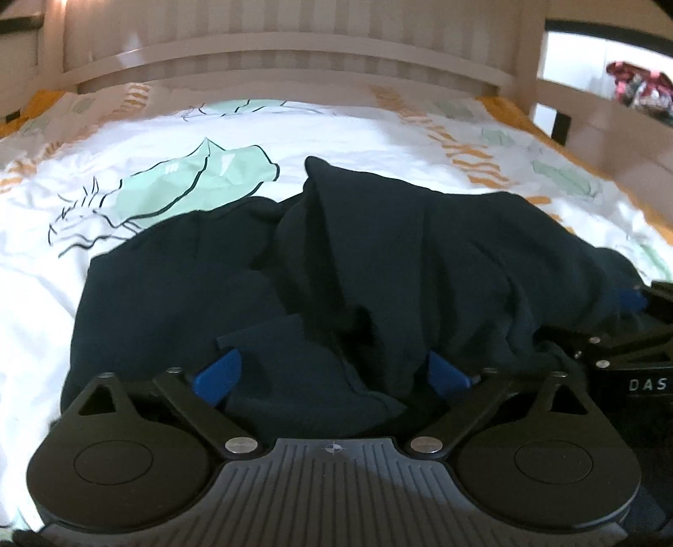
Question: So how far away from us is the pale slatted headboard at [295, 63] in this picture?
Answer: About 0.871m.

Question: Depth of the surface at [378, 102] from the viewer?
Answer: About 0.768m.

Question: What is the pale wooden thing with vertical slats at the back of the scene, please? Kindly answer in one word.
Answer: Headboard

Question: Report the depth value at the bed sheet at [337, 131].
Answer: About 0.482m.

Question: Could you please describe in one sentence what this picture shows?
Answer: A robot gripper is in front of a crumpled piece of black fabric lying on a bed with a white, green and orange patterned sheet and a pale slatted headboard.

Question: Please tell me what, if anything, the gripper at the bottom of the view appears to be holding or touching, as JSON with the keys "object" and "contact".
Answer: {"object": "black fabric", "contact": "appears to be touching"}

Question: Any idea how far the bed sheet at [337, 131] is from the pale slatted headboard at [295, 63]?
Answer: About 0.637m.

